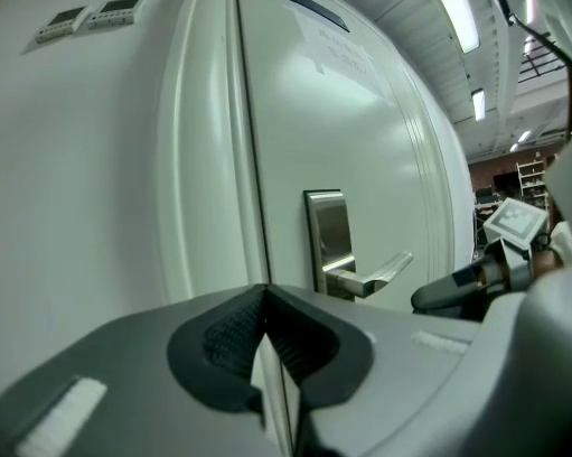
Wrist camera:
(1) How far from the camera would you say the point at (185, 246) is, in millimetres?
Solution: 129 millimetres.
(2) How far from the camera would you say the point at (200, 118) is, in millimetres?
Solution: 135 millimetres.
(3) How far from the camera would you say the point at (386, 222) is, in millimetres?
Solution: 322 millimetres.
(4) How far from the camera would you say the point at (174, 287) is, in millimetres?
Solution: 124 millimetres.
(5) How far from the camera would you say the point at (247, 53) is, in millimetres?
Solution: 169 millimetres.
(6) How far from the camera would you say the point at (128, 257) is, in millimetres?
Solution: 115 millimetres.
